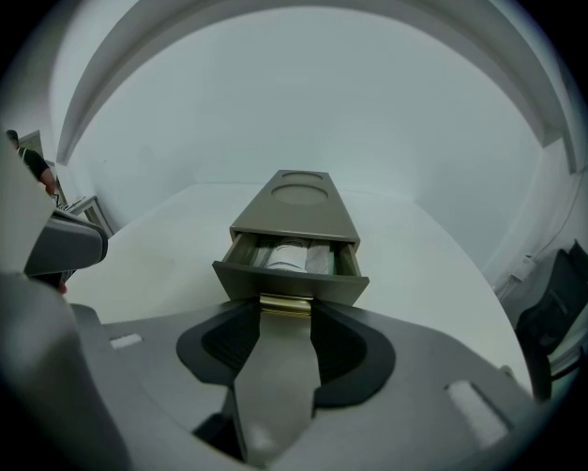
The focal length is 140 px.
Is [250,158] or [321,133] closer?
[321,133]

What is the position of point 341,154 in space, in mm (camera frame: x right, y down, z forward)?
(136, -228, 355)

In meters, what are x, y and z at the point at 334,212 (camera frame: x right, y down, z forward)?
(0.045, -0.025, 0.152)

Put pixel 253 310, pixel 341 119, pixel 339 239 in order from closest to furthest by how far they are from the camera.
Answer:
1. pixel 253 310
2. pixel 339 239
3. pixel 341 119

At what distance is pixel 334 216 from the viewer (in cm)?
14.7

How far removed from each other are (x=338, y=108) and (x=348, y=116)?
0.035 meters

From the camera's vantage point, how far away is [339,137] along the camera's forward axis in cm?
32.9

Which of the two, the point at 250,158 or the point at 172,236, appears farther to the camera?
the point at 250,158

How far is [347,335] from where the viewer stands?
0.211ft

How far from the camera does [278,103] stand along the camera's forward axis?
0.291 m

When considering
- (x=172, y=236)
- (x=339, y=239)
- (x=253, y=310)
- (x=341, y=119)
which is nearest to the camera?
(x=253, y=310)

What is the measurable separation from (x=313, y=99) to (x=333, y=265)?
0.405 metres

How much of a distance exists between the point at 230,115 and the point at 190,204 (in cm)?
28.5

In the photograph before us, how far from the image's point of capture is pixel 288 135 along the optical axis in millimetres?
343

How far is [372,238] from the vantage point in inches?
9.13

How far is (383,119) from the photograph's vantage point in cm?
27.6

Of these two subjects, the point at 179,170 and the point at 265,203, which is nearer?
the point at 265,203

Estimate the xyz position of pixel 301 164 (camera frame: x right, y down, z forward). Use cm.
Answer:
(2.3, -20.9, 39.0)

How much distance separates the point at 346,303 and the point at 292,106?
443 millimetres

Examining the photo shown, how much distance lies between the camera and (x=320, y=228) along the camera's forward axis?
134 mm

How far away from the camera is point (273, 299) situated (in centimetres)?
11.3

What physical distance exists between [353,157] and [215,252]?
412 millimetres

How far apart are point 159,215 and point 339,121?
1.725 ft
